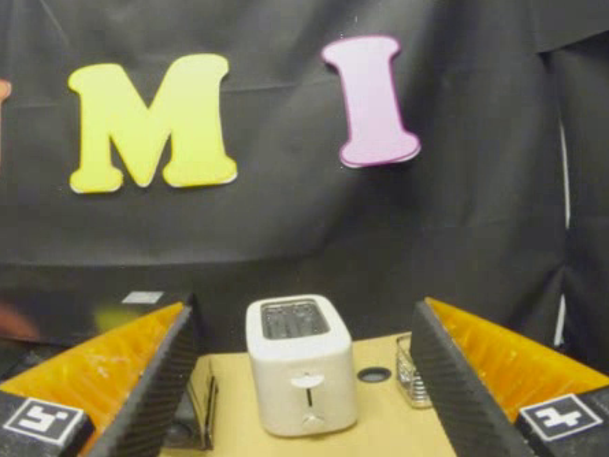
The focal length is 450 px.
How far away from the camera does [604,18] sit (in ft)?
1.924

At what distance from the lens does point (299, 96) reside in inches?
32.80

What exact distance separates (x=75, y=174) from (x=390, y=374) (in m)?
0.739

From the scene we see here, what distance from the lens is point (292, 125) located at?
839mm

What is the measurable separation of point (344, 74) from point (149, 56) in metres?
0.408

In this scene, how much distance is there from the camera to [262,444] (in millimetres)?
521

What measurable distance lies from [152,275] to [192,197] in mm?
200

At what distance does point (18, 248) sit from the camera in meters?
0.809

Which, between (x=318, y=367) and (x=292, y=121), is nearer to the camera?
(x=318, y=367)

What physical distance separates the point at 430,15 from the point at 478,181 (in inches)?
16.25

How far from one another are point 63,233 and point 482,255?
88.1cm

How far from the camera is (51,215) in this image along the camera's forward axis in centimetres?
81.3

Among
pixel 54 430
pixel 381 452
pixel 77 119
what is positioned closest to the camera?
pixel 54 430

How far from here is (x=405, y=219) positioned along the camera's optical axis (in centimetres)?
87.7

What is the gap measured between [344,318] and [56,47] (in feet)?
2.951

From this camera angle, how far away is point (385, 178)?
86.2cm

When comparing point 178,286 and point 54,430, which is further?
point 178,286

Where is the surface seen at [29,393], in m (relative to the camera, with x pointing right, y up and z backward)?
(-0.065, -0.051, -0.085)

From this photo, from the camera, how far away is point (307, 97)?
834 mm

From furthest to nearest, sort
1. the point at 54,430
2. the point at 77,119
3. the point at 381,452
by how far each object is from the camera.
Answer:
the point at 77,119, the point at 381,452, the point at 54,430

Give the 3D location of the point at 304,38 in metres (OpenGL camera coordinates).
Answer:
(0.003, 0.434, -0.816)

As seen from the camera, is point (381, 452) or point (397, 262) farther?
point (397, 262)

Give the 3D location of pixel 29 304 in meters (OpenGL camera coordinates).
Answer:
(-0.393, -0.149, -0.544)
